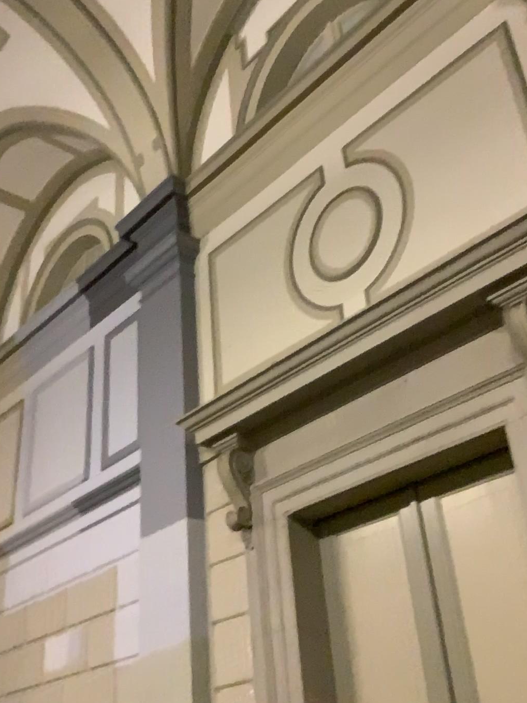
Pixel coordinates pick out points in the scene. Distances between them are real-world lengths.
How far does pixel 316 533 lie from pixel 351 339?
127cm

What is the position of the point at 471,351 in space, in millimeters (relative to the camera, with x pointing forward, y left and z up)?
(4056, -1016, 3)

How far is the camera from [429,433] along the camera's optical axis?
418 centimetres

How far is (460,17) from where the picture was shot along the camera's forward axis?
4.79 metres

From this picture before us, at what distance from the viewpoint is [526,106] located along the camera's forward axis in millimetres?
4183

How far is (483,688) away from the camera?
12.7ft

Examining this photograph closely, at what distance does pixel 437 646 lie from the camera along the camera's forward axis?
4127 millimetres

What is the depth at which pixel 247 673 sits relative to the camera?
474 centimetres

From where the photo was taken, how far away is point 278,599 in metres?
4.68

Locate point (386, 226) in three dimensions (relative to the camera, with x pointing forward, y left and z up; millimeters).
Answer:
(4830, -721, 728)

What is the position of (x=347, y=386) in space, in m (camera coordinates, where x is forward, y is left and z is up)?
(4.63, -0.47, -0.19)

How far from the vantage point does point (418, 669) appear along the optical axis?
4.18 metres

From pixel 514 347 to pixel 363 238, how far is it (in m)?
1.43

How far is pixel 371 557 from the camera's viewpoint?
460 centimetres
